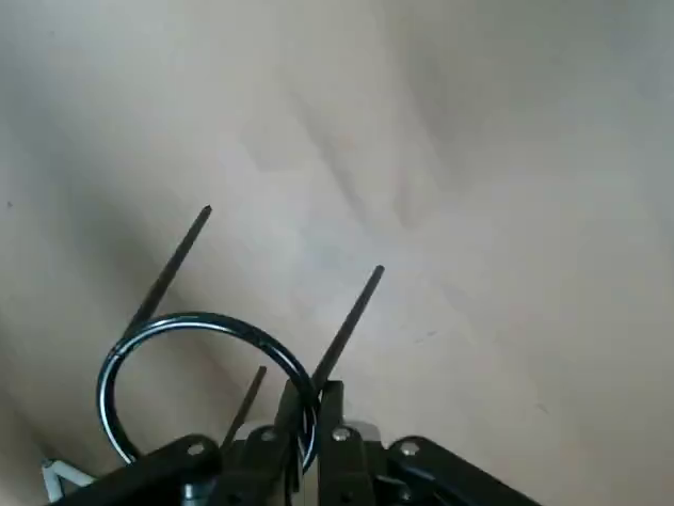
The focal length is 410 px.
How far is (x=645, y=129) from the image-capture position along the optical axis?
247 millimetres

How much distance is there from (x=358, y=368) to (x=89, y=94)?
0.287 m

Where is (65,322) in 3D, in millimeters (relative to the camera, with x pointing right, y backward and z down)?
(-240, -364, 62)

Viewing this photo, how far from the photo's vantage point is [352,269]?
11.99 inches

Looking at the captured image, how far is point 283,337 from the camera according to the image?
332mm

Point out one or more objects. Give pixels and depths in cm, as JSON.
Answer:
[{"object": "tripod", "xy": [210, 359], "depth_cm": 35.0}]

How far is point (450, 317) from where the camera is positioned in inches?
11.96

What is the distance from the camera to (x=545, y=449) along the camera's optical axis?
327 mm

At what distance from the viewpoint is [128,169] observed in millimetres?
309

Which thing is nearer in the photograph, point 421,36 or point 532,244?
point 421,36

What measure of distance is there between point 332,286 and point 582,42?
0.725 feet

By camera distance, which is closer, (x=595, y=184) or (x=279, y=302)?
(x=595, y=184)

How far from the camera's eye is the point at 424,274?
0.975ft

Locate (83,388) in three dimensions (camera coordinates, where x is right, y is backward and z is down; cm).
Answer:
(-23.7, -38.5, 12.7)

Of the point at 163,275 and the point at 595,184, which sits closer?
the point at 595,184

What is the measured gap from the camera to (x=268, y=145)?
286 mm

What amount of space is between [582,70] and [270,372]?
0.307 m

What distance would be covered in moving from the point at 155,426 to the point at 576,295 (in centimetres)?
37.6
